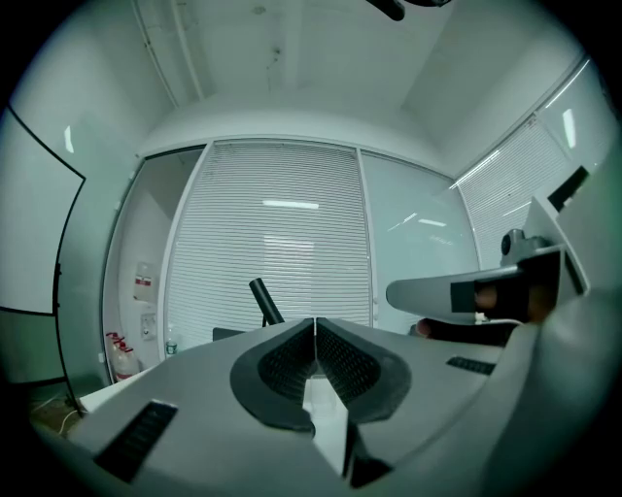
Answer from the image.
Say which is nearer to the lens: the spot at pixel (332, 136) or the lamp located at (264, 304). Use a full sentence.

Of the lamp located at (264, 304) and the spot at pixel (332, 136), the one nearer the lens is the lamp located at (264, 304).

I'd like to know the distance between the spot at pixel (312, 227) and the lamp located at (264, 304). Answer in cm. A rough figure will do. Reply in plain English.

Straight-line distance, the spot at pixel (312, 227) to the lamp located at (264, 304): 57 centimeters.

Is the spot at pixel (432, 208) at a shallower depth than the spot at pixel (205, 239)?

no

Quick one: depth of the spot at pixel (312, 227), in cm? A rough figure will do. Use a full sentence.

From the viewpoint of this photo, the spot at pixel (312, 227) is 87 centimeters away.

